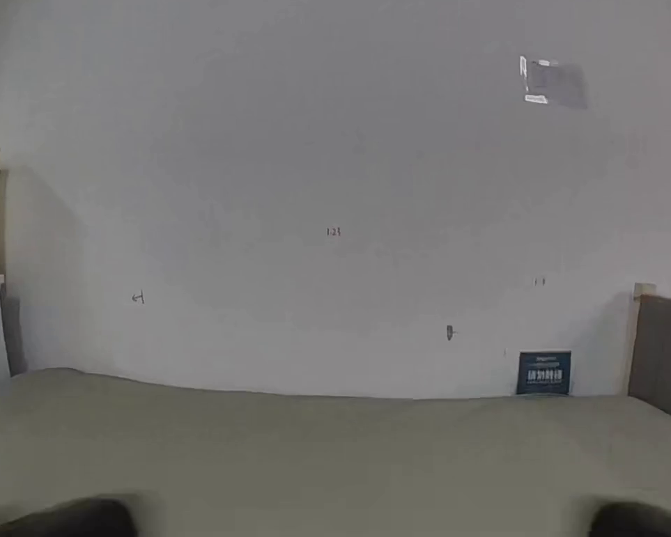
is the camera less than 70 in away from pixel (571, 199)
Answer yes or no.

Yes.

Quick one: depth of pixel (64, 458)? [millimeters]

Looks like 607 mm.

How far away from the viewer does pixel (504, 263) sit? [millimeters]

Around 1064 mm.

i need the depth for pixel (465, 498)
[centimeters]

Around 53.8 cm.

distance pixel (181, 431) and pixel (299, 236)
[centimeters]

That's roughly 60.7 cm.

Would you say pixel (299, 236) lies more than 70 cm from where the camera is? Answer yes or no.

Yes.

